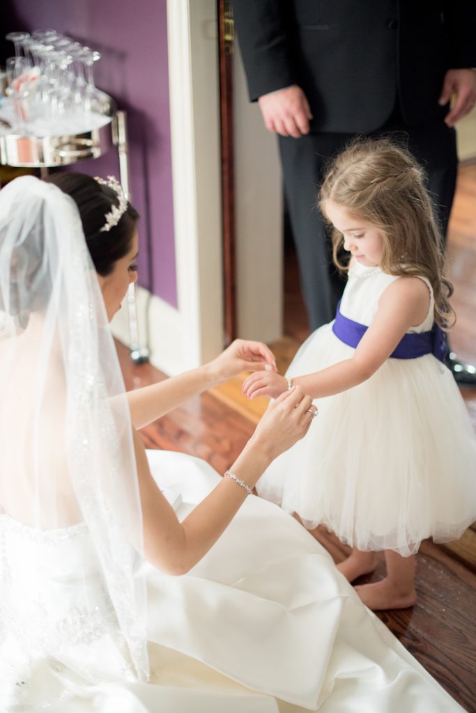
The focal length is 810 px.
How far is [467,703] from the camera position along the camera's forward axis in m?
1.63

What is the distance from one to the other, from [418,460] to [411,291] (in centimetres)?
37

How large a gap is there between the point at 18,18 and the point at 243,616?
2.69 meters

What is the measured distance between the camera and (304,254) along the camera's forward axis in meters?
2.36

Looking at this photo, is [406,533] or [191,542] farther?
[406,533]

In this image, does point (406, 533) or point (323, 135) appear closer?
point (406, 533)

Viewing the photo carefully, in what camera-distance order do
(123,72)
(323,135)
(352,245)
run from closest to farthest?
(352,245)
(323,135)
(123,72)

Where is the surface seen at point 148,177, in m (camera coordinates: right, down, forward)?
(-0.31, -0.62, 2.81)

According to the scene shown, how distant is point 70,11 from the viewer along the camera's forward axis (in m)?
2.90

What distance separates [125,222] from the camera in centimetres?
128

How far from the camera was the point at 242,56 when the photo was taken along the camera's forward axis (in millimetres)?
2189

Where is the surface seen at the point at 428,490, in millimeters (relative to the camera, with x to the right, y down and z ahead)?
(406, 286, 1728)

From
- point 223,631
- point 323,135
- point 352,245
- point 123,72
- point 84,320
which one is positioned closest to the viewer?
point 84,320

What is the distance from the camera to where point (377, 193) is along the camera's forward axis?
5.24 feet

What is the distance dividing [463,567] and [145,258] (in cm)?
158

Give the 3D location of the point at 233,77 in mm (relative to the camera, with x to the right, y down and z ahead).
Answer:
(-16, -889, 2580)

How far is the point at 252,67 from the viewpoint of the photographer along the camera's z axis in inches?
84.6

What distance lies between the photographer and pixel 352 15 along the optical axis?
198cm

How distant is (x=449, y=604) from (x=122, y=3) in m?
2.06

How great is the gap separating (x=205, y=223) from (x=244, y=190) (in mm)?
212

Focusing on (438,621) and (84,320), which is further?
(438,621)

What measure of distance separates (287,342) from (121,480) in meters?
1.94

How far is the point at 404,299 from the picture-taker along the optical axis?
1.62 metres
